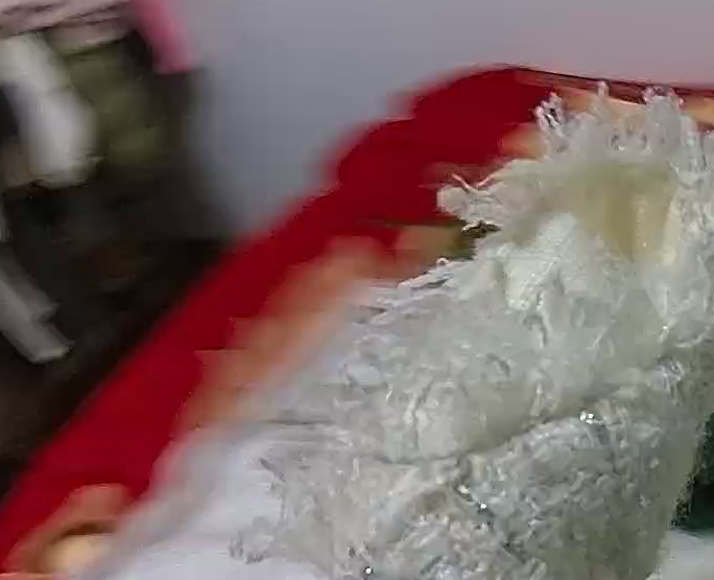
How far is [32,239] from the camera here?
128.1cm

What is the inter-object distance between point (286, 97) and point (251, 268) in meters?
0.703

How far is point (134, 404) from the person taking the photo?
619mm

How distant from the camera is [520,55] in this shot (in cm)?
100.0

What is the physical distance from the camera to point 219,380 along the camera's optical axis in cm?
62.3

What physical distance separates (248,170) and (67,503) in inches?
43.60

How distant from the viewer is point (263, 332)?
2.168 ft

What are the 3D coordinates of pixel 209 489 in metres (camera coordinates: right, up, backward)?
(-0.129, -0.157, -0.509)

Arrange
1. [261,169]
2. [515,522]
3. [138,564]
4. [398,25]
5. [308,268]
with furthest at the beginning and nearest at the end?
1. [261,169]
2. [398,25]
3. [308,268]
4. [138,564]
5. [515,522]

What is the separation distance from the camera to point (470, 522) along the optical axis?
0.230 ft

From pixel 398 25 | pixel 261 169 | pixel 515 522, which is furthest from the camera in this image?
pixel 261 169

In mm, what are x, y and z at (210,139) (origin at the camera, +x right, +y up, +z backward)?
(-379, 380, -1552)

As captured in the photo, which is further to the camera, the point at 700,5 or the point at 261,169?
the point at 261,169

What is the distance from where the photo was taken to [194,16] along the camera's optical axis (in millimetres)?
1341

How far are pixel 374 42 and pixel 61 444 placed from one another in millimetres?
869

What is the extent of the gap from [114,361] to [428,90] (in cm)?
94.7

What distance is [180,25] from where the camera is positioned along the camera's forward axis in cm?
135.9

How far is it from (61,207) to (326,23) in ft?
2.352

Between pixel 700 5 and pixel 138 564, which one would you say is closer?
pixel 138 564

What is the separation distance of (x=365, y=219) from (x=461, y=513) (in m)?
0.703

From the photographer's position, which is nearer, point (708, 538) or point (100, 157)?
point (708, 538)

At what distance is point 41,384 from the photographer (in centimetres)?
136.3

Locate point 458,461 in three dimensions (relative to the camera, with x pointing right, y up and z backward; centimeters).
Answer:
(1.2, -2.0, -7.3)
